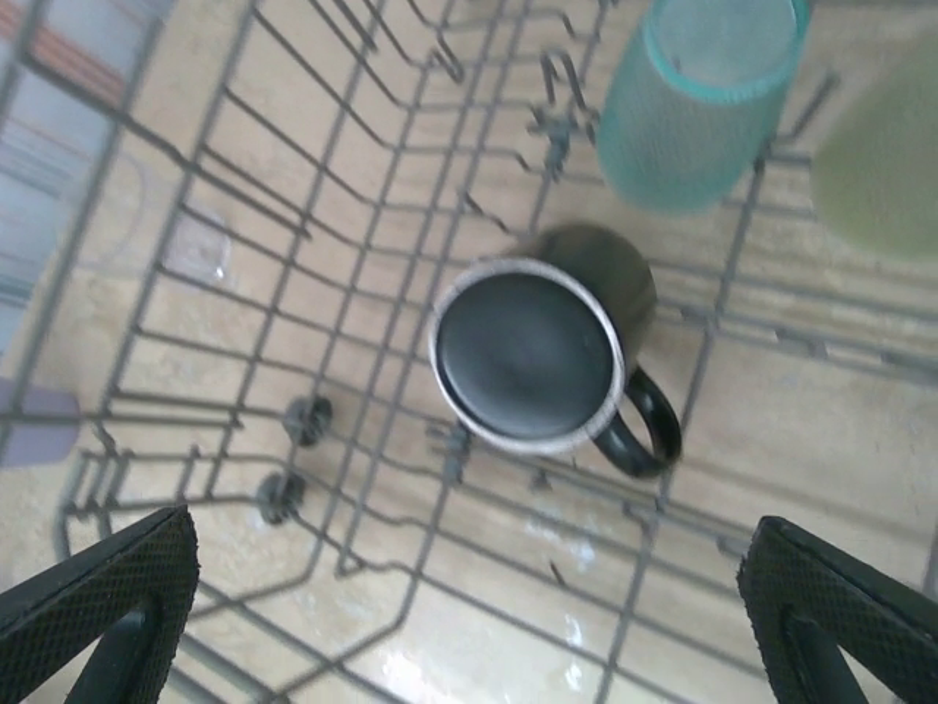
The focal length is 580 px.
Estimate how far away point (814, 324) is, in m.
0.300
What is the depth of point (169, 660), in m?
0.087
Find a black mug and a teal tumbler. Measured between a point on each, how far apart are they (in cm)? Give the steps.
Black mug: at (538, 329), depth ~ 21.8 cm
Teal tumbler: at (695, 99), depth ~ 20.2 cm
Difference in the image plane ~ 9.7 cm
Depth difference = 21.8 - 20.2 = 1.6 cm
Total distance = sqrt(difference in the image plane**2 + depth difference**2) = sqrt(9.7**2 + 1.6**2) = 9.8 cm
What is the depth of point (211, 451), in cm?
42.1
